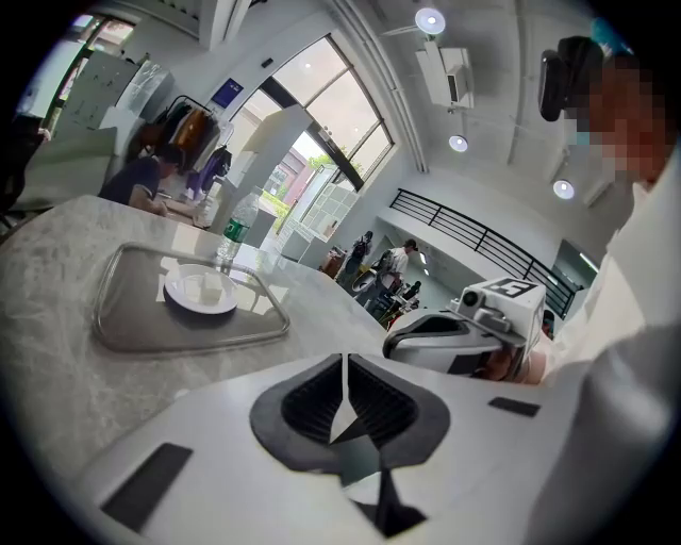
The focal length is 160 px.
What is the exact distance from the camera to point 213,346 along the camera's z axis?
0.645 feet

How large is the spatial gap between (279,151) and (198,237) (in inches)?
60.51

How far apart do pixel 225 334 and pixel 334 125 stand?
441.8 centimetres

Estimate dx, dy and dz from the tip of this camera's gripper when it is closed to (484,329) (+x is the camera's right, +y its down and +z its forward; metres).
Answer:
(0.139, 0.006, 0.018)

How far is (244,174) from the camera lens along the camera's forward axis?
1.340m

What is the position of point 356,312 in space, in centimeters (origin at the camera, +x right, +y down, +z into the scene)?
(7.0, 19.3, 75.0)

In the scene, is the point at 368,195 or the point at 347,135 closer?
the point at 347,135

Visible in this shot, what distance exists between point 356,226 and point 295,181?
2.141 m

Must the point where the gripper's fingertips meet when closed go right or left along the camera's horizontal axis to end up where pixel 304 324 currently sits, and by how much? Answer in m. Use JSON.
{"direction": "left", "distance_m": 0.110}

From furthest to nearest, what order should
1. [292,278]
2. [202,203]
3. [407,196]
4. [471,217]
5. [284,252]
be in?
1. [407,196]
2. [471,217]
3. [284,252]
4. [202,203]
5. [292,278]

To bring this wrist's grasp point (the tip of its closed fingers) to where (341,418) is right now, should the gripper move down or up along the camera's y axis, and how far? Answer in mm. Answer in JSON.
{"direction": "down", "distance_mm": 202}

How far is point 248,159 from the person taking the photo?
55.44 inches

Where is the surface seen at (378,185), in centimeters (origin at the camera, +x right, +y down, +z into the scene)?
(106.4, -256.9, 436.7)

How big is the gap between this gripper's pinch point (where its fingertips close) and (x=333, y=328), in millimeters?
405

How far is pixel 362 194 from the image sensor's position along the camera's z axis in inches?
166.76

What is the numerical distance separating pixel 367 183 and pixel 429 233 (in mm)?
2271

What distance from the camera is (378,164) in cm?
421.8

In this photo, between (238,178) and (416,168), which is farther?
(416,168)

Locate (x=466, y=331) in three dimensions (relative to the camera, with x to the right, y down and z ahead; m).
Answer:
(0.121, 0.058, 0.128)

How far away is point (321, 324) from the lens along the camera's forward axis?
47.0cm

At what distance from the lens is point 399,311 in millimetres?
3243

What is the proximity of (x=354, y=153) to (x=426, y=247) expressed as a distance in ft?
11.525

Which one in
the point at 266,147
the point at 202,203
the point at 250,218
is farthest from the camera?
the point at 202,203

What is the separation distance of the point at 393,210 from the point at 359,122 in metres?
2.738

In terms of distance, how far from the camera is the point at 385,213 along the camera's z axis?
16.283ft

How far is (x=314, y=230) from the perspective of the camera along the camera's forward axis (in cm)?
340.5

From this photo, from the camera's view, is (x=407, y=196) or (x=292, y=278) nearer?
(x=292, y=278)
